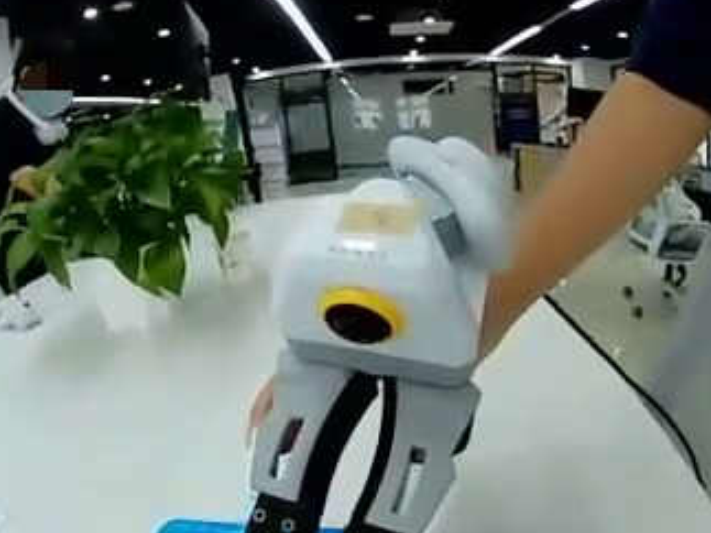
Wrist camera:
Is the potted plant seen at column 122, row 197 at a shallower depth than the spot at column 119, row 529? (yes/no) no
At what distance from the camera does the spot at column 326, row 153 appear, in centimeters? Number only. 563.5
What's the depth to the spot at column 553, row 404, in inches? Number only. 15.5
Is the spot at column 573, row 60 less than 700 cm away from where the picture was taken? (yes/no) yes
